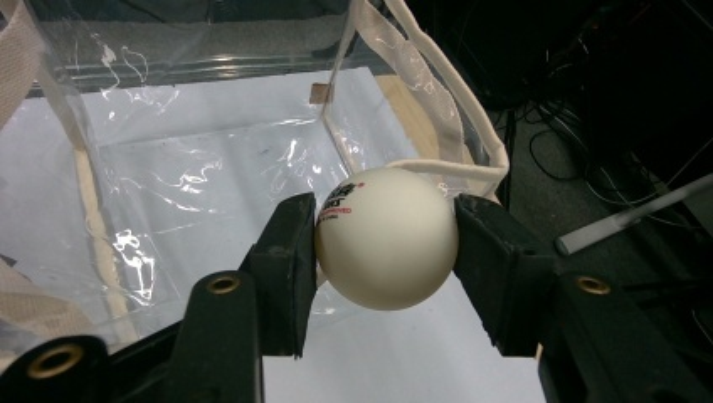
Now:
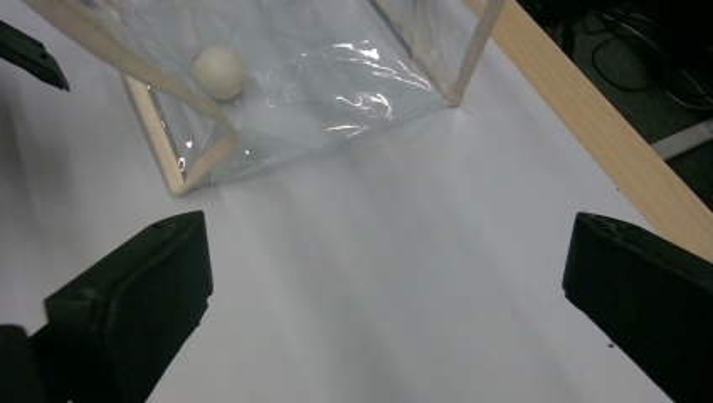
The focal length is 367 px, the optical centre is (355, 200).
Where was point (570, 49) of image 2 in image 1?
[512, 135]
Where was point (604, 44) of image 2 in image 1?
[540, 134]
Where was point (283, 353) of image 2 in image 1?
out of view
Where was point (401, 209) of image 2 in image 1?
[346, 386]
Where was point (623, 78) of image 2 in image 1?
[553, 167]
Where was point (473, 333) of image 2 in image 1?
out of view
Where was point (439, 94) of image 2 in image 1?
hidden
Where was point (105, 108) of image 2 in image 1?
[62, 269]
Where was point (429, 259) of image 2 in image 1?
out of view
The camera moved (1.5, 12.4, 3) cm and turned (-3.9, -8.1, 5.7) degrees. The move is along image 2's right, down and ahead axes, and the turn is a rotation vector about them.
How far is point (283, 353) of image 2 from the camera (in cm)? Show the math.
Match in image 1: out of view, so can't triangulate
Depth ≈ 22.2 cm
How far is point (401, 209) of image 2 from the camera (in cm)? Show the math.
Match in image 1: (346, 386)
Lens distortion: small
Corrected for the turn = (346, 386) rotated by (3.9, 8.1, -5.7) degrees = (414, 355)
Disparity in y = 355 - 209 = 146 px
Pixels from centre = 355 - 200 = 155 px
Depth = (focal length * move down - pixels from centre * move ahead) / disparity = (367 * 12.4 - 155 * 3) / 146 = (4550.8 - 465) / 146 = 4085.8 / 146 = 28.0 cm
